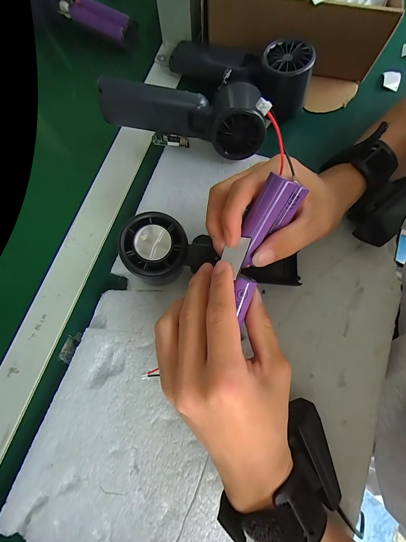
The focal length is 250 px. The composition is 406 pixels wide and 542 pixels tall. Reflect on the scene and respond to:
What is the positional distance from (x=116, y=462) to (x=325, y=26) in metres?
0.482

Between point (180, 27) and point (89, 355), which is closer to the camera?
point (89, 355)

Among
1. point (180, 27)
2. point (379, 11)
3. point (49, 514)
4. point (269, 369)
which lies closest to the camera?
point (269, 369)

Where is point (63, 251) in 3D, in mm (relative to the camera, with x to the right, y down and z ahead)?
(-146, -20, 265)

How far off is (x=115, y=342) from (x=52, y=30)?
1.395 ft

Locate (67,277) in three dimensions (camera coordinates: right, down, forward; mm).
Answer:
(-139, 7, 260)

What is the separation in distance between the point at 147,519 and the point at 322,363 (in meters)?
0.198

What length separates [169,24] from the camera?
29.9 centimetres

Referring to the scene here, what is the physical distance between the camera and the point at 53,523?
0.205 metres

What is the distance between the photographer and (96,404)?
0.225m

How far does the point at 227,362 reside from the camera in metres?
0.133

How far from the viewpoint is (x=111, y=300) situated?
24.6cm

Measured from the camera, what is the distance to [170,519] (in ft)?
0.674

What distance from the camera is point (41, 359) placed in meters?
0.246

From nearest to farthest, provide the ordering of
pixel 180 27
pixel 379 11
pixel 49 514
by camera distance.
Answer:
pixel 49 514
pixel 379 11
pixel 180 27

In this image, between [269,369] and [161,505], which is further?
[161,505]

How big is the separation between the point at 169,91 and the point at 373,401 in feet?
1.136

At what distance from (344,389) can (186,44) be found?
0.424 m

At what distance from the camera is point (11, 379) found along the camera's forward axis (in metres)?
0.241

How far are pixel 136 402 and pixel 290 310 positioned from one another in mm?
168

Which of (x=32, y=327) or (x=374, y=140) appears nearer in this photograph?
(x=374, y=140)

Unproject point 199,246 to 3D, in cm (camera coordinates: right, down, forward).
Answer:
(-0.3, -2.2, 22.7)

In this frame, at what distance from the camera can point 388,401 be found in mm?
260
